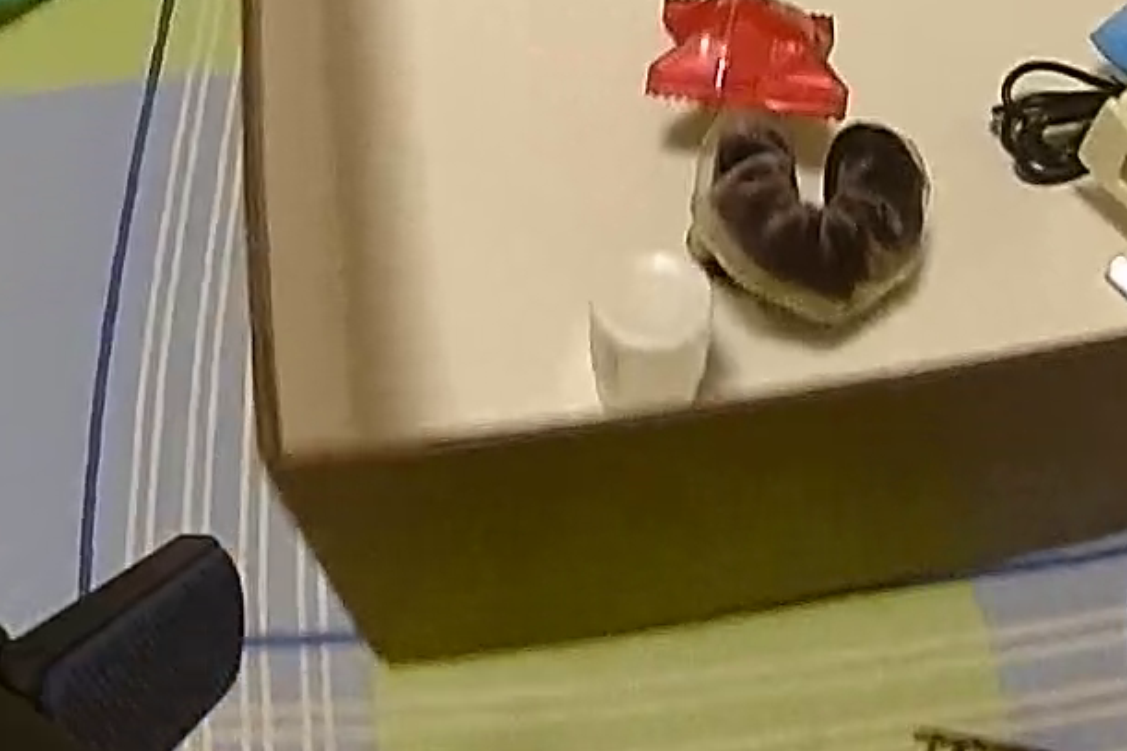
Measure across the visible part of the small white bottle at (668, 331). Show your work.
True size ~ 2.8 cm
Edge pixels: (589, 331), (712, 331)
Size in pixels = 712 - 589 = 123 px
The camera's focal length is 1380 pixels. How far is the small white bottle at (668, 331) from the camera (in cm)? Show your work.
Depth = focal length * true size / size in pixels = 1380 * 2.8 / 123 = 31.4 cm
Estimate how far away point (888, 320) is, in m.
0.36
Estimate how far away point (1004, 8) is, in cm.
42.4
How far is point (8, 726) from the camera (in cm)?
7.9
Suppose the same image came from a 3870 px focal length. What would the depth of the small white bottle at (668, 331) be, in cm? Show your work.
Depth = focal length * true size / size in pixels = 3870 * 2.8 / 123 = 88.1 cm
